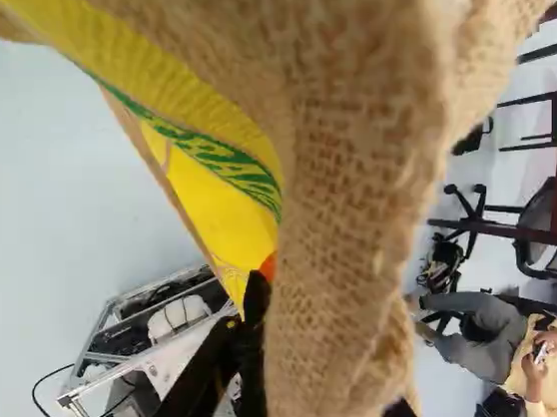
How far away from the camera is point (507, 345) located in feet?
3.93

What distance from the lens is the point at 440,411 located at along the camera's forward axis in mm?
2127

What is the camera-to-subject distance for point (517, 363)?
1.13m

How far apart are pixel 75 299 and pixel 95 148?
0.60m

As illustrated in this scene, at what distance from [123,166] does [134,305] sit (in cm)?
54.9

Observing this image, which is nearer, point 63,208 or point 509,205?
point 63,208

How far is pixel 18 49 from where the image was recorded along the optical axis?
0.80m

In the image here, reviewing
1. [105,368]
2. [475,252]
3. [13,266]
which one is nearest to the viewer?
[105,368]

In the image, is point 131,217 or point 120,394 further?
point 131,217

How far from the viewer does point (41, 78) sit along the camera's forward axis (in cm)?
83.4

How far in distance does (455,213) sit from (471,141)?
0.62 m

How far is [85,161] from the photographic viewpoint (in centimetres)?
90.7

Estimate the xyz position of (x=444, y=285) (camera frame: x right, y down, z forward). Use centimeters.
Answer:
(122.4, 57.0, 169.2)

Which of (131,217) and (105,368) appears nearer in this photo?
(105,368)

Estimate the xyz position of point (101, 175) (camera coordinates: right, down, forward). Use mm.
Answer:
(-677, -126, 931)

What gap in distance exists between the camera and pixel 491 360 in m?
1.21

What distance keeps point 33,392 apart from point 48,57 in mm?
1247

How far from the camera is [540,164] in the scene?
234.0 cm

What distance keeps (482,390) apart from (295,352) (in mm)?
3827

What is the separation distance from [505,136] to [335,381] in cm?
286.8

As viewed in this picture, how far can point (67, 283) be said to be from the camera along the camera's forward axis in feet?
2.99

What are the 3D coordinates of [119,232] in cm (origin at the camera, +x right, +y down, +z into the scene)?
(-64.2, 10.1, 97.1)

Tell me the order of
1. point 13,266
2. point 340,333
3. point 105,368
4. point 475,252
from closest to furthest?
point 340,333
point 105,368
point 13,266
point 475,252
